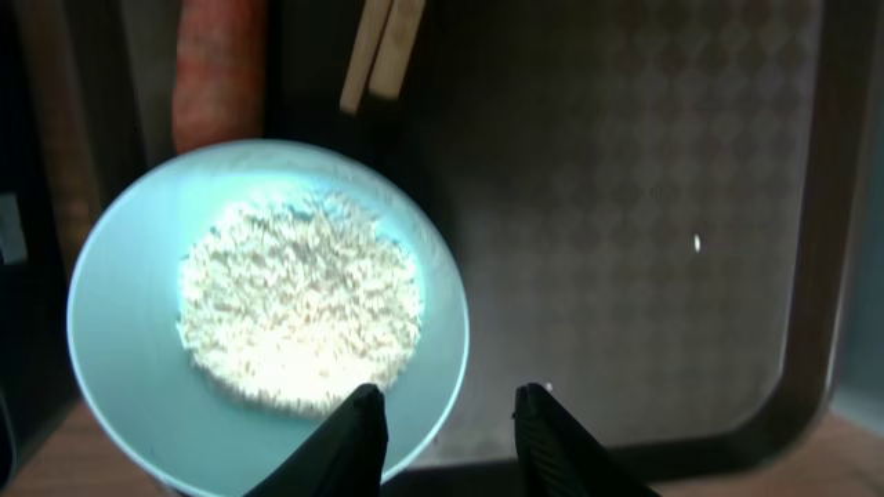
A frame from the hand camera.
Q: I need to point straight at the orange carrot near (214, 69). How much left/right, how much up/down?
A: Left: 7.2 centimeters and up: 6.1 centimeters
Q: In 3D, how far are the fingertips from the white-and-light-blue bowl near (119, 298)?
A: 11.6 centimeters
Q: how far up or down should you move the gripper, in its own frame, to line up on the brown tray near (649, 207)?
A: Up: 0.4 centimeters
